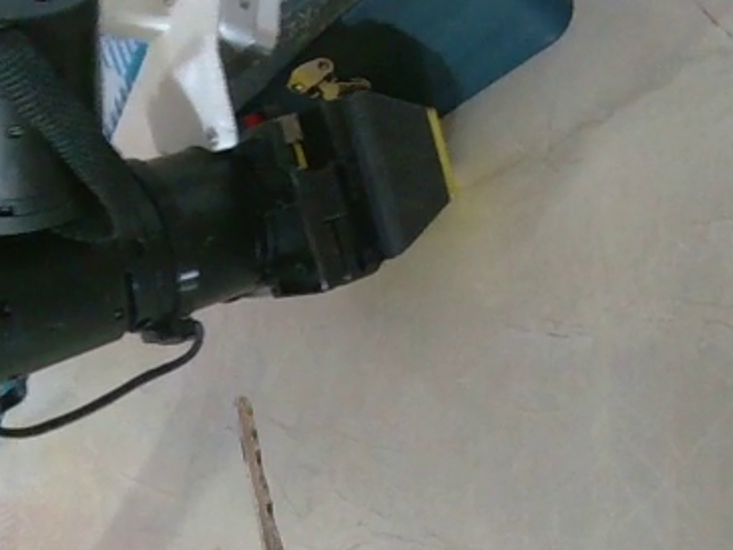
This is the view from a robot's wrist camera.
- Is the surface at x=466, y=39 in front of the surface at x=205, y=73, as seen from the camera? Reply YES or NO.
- NO
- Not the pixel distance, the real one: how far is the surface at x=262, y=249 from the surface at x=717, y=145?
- about 14.9cm
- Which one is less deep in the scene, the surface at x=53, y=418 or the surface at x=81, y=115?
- the surface at x=81, y=115
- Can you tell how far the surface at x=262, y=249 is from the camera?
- about 27.5cm
